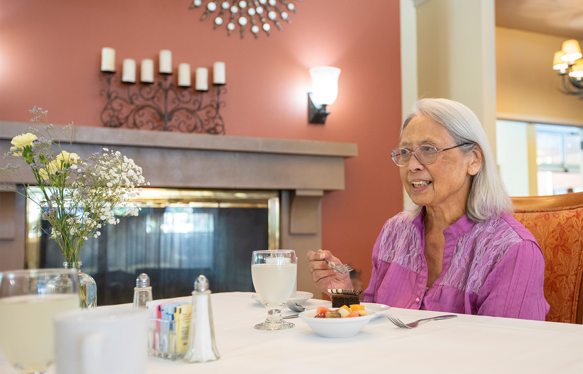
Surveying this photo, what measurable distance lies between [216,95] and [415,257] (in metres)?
1.82

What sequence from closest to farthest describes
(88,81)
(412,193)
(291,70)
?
(412,193)
(88,81)
(291,70)

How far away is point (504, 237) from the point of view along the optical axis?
115 centimetres

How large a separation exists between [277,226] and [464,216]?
1.70m

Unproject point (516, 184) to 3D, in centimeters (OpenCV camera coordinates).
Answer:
(225, -3, 472)

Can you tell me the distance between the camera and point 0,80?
240 centimetres

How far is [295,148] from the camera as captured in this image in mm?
2750

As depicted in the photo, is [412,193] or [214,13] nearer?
[412,193]

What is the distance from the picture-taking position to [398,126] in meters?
3.24

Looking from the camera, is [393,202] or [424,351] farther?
[393,202]

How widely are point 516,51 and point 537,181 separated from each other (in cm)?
136

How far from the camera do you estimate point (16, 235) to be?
236 cm

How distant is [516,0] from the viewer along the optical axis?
3789 mm

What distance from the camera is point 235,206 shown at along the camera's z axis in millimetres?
2811

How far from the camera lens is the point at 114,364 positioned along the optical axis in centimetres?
40

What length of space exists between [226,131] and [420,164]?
5.50 ft

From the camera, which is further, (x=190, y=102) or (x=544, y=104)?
(x=544, y=104)

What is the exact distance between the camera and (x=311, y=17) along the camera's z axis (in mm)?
3090

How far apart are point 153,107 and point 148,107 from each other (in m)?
0.03

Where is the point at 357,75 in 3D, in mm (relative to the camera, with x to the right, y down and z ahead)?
(443, -758, 3182)

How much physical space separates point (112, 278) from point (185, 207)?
54 cm

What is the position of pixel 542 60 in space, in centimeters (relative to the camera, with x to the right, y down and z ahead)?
(241, -122, 452)

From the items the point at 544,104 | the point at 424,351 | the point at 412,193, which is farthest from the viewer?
the point at 544,104
